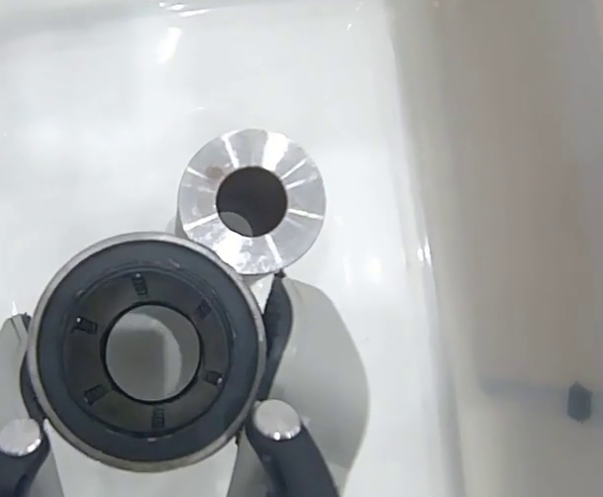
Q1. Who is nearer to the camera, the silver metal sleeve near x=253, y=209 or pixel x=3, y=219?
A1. the silver metal sleeve near x=253, y=209

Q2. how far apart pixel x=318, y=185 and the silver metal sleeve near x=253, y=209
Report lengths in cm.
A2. 1.7 cm

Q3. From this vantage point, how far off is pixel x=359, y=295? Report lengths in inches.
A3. 7.1 in

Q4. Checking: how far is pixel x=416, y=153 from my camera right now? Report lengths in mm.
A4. 192 mm

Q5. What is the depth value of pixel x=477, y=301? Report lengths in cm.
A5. 17.2 cm

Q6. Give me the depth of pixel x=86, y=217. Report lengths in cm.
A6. 16.0 cm

